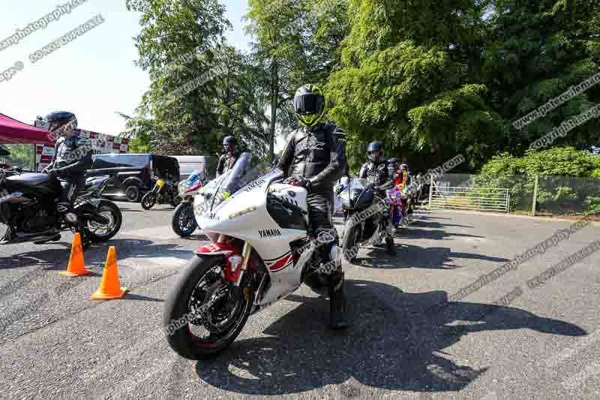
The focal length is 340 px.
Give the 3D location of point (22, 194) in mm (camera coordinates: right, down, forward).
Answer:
(-4029, -76, 5012)

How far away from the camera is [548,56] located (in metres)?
18.7

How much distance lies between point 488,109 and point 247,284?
20.7 meters

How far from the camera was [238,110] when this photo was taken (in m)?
29.2

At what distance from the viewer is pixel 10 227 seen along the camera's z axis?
4.87 m

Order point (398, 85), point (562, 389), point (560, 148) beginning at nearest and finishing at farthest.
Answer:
point (562, 389) → point (560, 148) → point (398, 85)

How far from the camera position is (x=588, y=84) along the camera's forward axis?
57.8ft

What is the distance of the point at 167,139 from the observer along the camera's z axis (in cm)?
2638

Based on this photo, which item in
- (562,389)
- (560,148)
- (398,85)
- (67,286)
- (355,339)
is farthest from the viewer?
(398,85)

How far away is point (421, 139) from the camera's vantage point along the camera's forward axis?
19.2 meters

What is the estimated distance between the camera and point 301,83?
2914 cm

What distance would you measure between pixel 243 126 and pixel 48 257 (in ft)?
83.3

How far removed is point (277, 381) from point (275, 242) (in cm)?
94

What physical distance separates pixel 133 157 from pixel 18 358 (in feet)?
42.8

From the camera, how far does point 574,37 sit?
744 inches

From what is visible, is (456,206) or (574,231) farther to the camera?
(456,206)

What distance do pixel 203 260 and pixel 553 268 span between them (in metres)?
5.64

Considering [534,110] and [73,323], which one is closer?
[73,323]

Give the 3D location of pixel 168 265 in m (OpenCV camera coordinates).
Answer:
(-1.86, 0.92, 4.86)

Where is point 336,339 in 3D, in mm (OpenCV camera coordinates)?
(297, 1137, 2811)

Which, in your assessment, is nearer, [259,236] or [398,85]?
[259,236]

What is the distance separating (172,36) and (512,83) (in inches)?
986

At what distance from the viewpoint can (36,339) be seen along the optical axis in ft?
8.71
